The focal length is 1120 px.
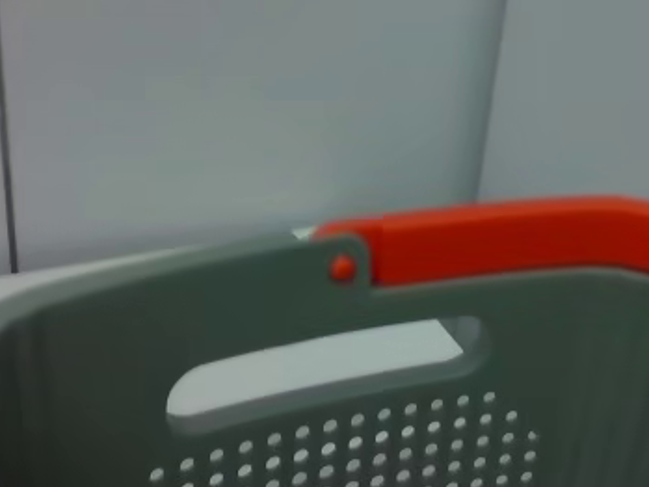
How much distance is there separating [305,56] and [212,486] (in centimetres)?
36.1

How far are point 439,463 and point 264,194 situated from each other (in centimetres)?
33.9

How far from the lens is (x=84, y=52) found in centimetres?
61.2

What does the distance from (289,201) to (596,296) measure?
35.4 centimetres

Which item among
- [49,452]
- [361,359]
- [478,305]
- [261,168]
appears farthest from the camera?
[261,168]

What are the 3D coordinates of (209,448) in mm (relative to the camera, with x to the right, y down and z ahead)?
(-35, 63, 356)

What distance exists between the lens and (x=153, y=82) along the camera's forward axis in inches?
25.10

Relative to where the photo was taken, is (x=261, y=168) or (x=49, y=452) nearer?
(x=49, y=452)

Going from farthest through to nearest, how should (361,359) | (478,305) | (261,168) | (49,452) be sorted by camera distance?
(261,168)
(361,359)
(478,305)
(49,452)

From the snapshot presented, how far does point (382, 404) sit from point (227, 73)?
12.69 inches

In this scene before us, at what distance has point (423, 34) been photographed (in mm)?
698

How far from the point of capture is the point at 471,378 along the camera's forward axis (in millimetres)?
393

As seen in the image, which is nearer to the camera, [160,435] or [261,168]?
[160,435]

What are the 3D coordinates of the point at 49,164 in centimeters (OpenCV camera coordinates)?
(-15.2, -4.4, 63.6)

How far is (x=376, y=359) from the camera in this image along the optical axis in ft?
2.004

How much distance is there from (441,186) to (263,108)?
158mm

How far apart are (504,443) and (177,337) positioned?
0.475 feet

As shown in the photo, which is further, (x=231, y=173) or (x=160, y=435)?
(x=231, y=173)

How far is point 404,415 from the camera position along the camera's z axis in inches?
15.23

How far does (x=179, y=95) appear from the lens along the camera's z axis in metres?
0.650

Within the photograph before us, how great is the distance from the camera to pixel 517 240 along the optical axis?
0.378 metres

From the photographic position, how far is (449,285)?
37.1 centimetres

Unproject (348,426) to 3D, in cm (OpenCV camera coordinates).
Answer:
(0.8, 6.1, 37.7)
